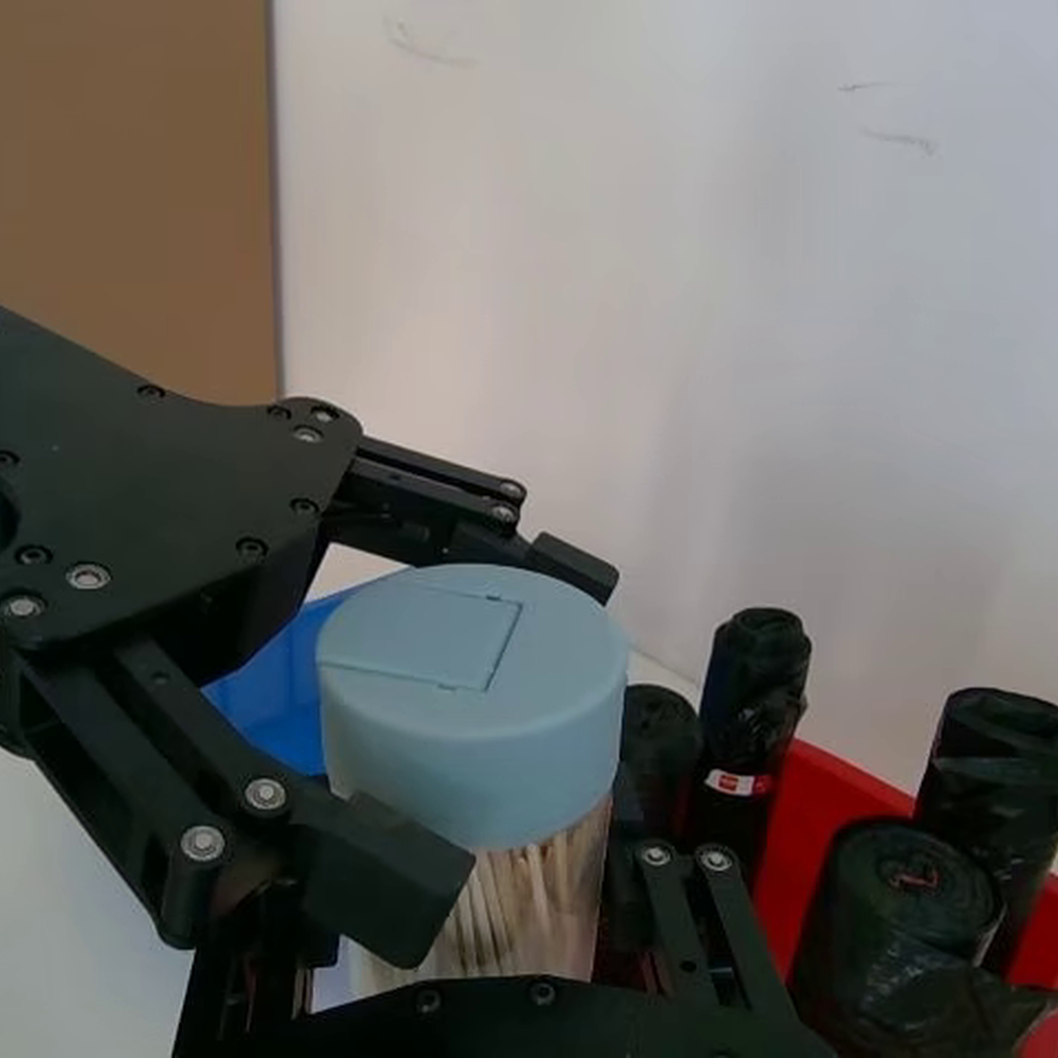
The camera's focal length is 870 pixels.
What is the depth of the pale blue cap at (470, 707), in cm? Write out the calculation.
Physical size ≈ 4.3 cm
Edges: (322, 707), (620, 707)
Size in the image = 620 - 322 = 298 px
Distance = focal length × physical size / size in the image = 870 × 4.3 / 298 = 12.6 cm
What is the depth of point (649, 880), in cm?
13.4
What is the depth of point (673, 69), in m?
0.502
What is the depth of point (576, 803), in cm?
12.7
